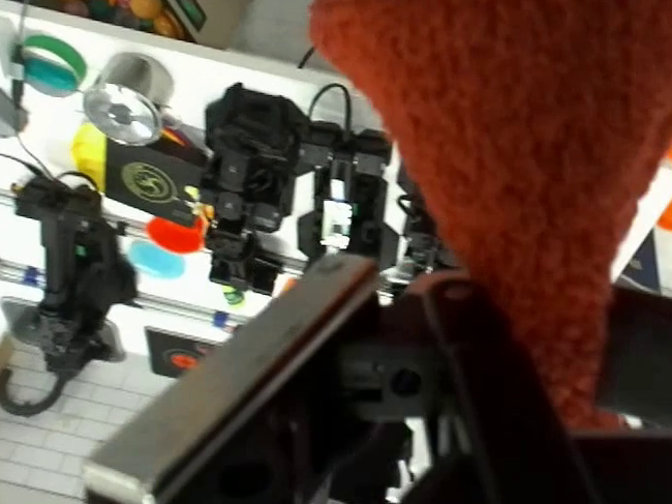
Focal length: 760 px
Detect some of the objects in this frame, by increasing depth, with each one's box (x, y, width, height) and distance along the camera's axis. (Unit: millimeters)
green tape roll: [22, 35, 65, 62]; 936 mm
black box: [104, 136, 104, 91]; 1014 mm
orange plastic lid: [146, 216, 62, 39]; 1117 mm
light blue plate: [127, 241, 59, 38]; 1215 mm
black box: [145, 327, 69, 52]; 1481 mm

